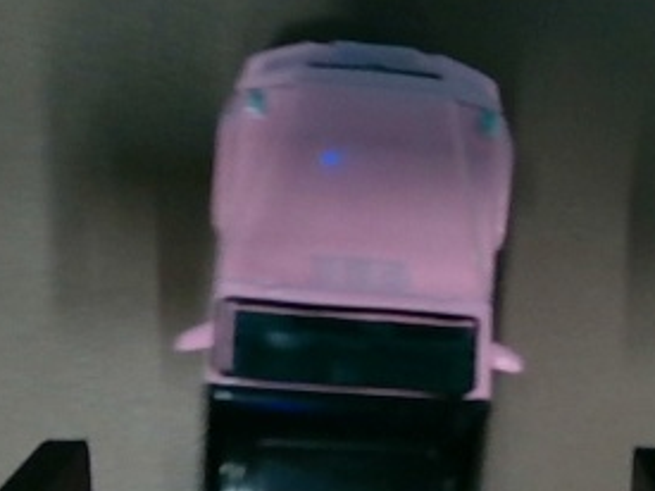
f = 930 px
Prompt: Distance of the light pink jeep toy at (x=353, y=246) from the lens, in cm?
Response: 15.1 cm

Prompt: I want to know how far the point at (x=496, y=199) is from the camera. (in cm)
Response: 15.8 cm

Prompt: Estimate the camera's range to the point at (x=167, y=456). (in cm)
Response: 20.3 cm

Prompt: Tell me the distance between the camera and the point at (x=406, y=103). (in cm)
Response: 15.1 cm

